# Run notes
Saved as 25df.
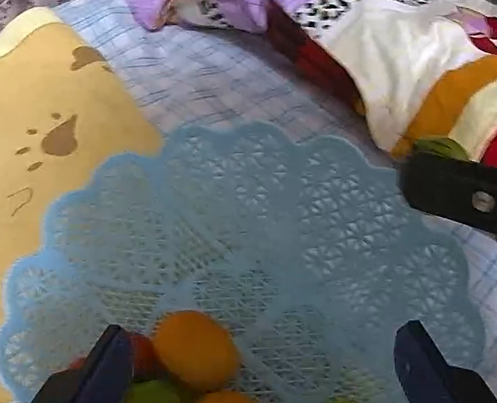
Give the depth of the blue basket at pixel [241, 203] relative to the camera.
about 24.3 centimetres
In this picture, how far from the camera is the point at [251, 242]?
about 24.5 centimetres
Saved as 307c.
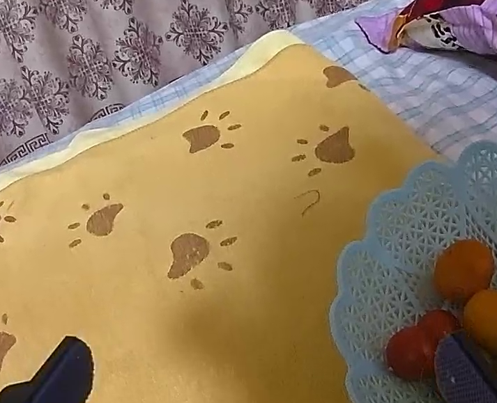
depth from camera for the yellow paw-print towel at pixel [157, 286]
about 31.3 centimetres
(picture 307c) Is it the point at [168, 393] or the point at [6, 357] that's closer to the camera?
the point at [168, 393]
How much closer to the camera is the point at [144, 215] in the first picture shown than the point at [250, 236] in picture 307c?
9.0 centimetres
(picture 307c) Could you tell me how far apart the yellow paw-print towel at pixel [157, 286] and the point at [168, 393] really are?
about 9.0 centimetres
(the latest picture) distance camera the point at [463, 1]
about 38.0 centimetres
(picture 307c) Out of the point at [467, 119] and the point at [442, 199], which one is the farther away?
the point at [467, 119]
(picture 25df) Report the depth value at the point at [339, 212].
about 22.4 centimetres
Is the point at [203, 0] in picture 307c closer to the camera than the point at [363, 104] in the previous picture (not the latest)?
no
